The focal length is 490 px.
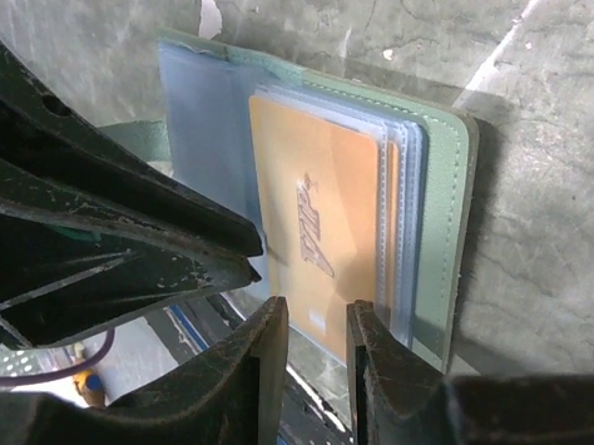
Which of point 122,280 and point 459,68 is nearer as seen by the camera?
point 459,68

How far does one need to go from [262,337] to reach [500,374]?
6.6cm

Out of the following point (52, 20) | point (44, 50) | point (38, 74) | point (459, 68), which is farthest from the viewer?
point (38, 74)

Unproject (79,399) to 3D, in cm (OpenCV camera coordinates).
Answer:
(-31.7, 25.9, 73.0)

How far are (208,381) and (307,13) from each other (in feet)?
0.35

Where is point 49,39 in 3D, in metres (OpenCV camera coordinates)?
(-0.173, -0.128, 0.365)

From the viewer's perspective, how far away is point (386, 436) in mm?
54

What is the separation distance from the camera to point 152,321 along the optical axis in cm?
37.1

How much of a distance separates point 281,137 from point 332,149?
2.3 centimetres

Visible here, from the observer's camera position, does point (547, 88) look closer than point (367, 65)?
Yes

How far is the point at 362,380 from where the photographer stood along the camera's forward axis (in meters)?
0.10

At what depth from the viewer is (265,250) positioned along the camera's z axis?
7.35 inches

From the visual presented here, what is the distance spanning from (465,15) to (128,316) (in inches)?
5.56

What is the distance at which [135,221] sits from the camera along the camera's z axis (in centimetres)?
15.6

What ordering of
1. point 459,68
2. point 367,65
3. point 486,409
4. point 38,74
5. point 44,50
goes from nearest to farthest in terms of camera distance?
1. point 486,409
2. point 459,68
3. point 367,65
4. point 44,50
5. point 38,74

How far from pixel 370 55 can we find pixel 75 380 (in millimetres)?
755

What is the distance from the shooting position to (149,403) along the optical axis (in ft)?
0.24

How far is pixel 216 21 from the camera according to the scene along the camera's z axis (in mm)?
185

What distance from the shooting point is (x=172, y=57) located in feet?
0.66

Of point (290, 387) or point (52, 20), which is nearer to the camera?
point (290, 387)

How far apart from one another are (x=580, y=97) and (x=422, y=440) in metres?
0.08

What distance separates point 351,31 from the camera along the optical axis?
134 millimetres

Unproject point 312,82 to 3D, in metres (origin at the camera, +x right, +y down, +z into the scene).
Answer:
(0.005, -0.041, 0.146)
